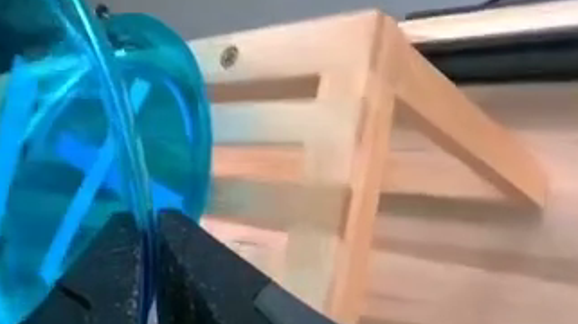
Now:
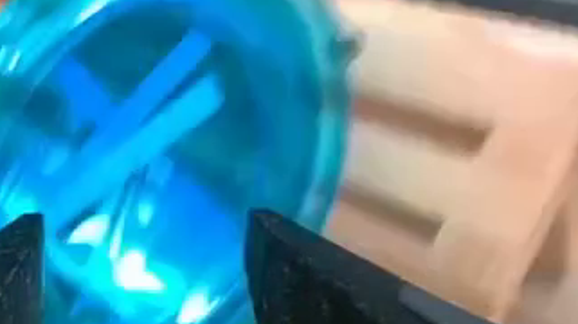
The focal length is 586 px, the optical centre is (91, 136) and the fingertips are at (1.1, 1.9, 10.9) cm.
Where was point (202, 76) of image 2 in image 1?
[146, 112]
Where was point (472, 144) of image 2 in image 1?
[314, 88]
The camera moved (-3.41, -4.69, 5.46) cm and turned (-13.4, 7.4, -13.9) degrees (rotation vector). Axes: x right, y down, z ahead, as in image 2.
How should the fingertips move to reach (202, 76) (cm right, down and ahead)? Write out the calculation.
In image 1: (146, 112)
Lens distortion: small
Without the rotation = (146, 112) rotated by (13.4, -7.4, 13.9) degrees = (92, -22)
Parallax in x = 92 - 202 = -110 px
Pixels from centre = 92 - 91 = 1 px
Depth = (focal length × move right - pixels from centre × move ahead) / parallax = (586 × (-3.41) - 1 × 5.46) / (-110) = (-1998.26 - 5.46) / (-110) = -2003.72 / (-110) = 18.2 cm
Right of the camera = (x - centre x) × depth / focal length = (202 - 91) × 18.2 / 586 = 3.4 cm
Down from the camera = (y - centre y) × depth / focal length = (76 - 136) × 18.2 / 586 = -1.9 cm
Offset = (right, down, depth) - fingertips = (3.4, -1.9, 18.2) - (1.1, 1.9, 10.9) = (2.3, -3.8, 7.3) cm
Would the fingertips close on that exact spot? no
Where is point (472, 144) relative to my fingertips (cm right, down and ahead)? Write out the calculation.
In image 1: (314, 88)
Lens distortion: small
Without the rotation = (314, 88) rotated by (13.4, -7.4, 13.9) degrees = (259, -2)
Parallax in x = 259 - 472 = -213 px
Pixels from centre = 259 - 91 = 168 px
Depth = (focal length × move right - pixels from centre × move ahead) / parallax = (586 × (-3.41) - 168 × 5.46) / (-213) = (-1998.26 - 917.28) / (-213) = -2915.54 / (-213) = 13.7 cm
Right of the camera = (x - centre x) × depth / focal length = (472 - 91) × 13.7 / 586 = 8.9 cm
Down from the camera = (y - centre y) × depth / focal length = (144 - 136) × 13.7 / 586 = 0.2 cm
Offset = (right, down, depth) - fingertips = (8.9, 0.2, 13.7) - (1.1, 1.9, 10.9) = (7.8, -1.7, 2.8) cm
Would the fingertips close on that exact spot? no
